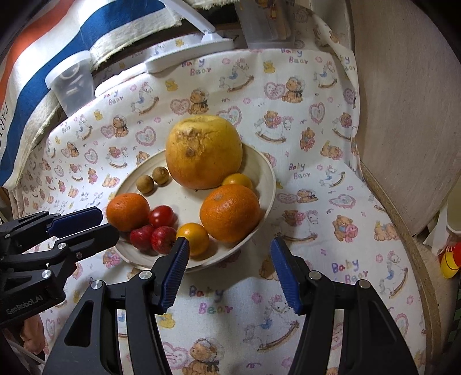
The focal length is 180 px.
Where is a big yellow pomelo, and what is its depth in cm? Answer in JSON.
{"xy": [204, 146], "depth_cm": 15.8}
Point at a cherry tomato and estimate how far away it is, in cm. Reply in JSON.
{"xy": [162, 215], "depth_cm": 16.1}
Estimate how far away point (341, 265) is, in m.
0.129
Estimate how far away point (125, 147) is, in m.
0.250
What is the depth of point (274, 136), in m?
0.226
